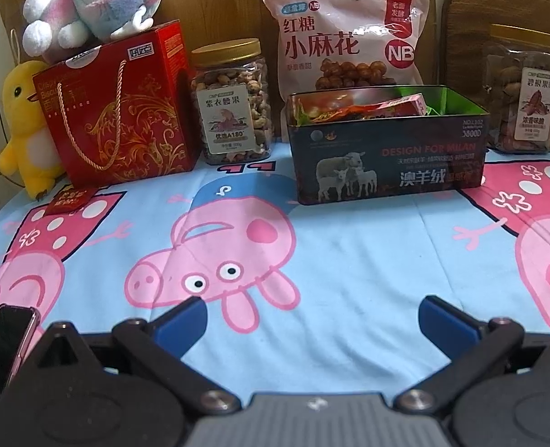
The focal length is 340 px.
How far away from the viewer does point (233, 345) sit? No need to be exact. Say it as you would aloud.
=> Twenty-two centimetres
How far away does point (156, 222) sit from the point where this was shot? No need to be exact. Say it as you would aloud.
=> Thirty-five centimetres
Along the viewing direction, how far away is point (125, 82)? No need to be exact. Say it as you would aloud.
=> Thirty-six centimetres
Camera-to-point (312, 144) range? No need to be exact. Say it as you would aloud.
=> Twenty-nine centimetres
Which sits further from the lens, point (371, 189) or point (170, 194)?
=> Point (170, 194)
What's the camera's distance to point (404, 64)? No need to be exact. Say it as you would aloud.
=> Thirty-eight centimetres
